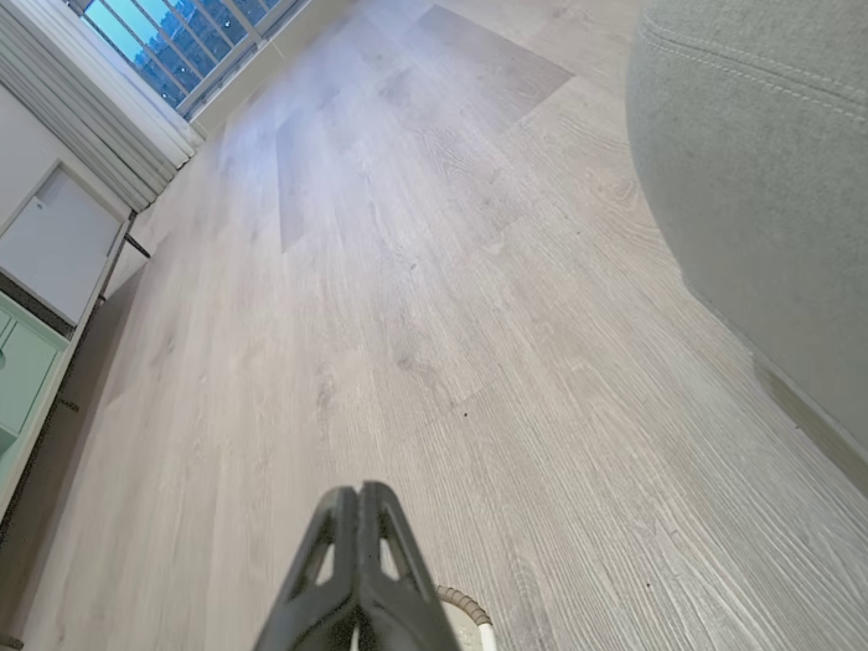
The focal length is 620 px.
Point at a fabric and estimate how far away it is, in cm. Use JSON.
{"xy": [42, 52], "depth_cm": 312.1}
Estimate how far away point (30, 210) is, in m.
2.183
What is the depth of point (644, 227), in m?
0.798
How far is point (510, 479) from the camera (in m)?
0.704
